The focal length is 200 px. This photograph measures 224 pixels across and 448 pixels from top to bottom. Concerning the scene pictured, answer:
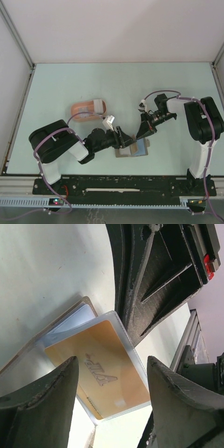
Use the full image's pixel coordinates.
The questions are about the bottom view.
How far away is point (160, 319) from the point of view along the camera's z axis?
159 mm

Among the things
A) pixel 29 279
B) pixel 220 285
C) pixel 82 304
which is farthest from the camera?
pixel 220 285

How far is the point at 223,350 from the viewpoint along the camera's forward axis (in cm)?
68.6

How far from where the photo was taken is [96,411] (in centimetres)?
17.5

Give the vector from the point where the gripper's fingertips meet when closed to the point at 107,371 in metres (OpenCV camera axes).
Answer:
(-0.004, 0.009, 0.006)

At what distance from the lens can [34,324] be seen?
0.514ft

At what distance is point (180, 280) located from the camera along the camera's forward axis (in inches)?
6.49

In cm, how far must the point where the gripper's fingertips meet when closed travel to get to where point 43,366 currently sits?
5.5

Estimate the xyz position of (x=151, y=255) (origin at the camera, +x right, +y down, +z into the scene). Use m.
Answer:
(0.029, -0.059, 0.146)

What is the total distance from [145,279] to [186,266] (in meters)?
0.035

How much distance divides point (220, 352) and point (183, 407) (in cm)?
71.8

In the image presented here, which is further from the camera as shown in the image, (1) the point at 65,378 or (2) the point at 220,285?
(2) the point at 220,285

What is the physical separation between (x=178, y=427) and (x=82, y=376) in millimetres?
97

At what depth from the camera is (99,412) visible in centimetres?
17.5

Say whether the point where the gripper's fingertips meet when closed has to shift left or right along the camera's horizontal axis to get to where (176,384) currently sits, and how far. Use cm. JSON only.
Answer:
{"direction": "right", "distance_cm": 2.9}

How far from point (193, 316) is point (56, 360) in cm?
55.0

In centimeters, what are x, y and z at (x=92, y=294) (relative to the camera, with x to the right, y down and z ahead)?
(-2.1, -4.6, 22.3)

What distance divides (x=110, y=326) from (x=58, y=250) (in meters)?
0.108

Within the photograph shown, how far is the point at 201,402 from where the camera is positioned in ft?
0.209

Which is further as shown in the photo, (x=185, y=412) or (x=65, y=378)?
(x=65, y=378)

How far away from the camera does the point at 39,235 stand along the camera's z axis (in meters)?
0.175

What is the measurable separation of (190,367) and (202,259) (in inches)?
12.02

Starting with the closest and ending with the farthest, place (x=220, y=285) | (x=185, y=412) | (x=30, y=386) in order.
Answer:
(x=185, y=412) < (x=30, y=386) < (x=220, y=285)

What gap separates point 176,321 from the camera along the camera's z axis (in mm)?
469

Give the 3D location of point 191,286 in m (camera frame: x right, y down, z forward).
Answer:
(0.065, -0.040, 0.163)

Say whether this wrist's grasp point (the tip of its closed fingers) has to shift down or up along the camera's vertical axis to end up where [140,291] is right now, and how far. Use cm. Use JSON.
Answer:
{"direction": "up", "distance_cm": 5.1}

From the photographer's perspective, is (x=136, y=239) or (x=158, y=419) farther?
(x=136, y=239)
